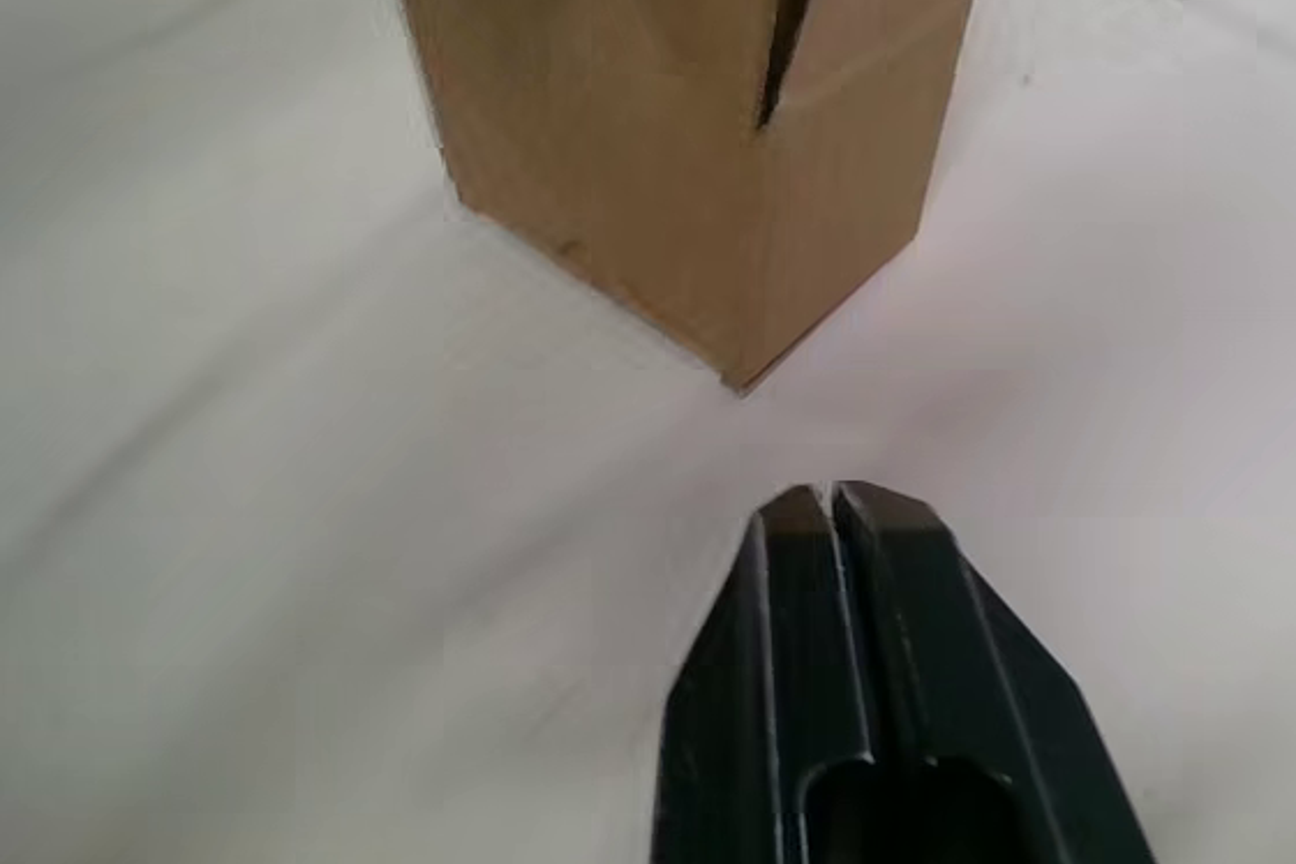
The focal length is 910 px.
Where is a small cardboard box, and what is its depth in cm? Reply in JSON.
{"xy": [696, 109], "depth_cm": 14.2}
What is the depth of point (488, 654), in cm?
15.2
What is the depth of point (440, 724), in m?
0.146
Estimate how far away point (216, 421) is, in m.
0.181
